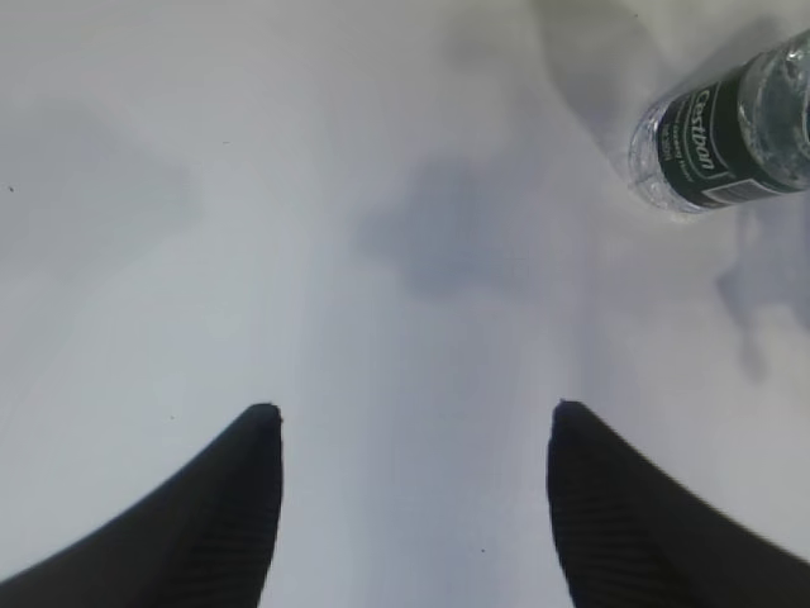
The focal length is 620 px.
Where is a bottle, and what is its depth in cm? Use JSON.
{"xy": [727, 145], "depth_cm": 24.8}
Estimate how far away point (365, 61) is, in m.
0.286
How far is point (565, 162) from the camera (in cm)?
30.6
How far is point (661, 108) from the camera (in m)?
0.299
